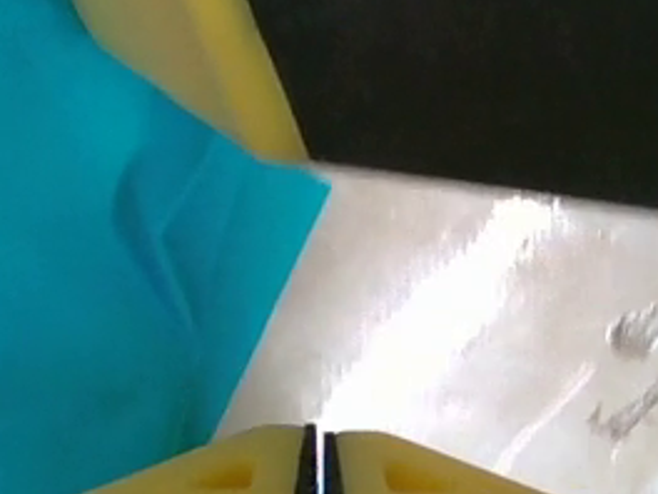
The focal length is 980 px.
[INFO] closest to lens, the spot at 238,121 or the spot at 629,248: the spot at 238,121
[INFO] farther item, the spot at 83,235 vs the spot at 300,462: the spot at 83,235
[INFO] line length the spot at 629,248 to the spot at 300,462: 64 mm
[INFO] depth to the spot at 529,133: 62 mm
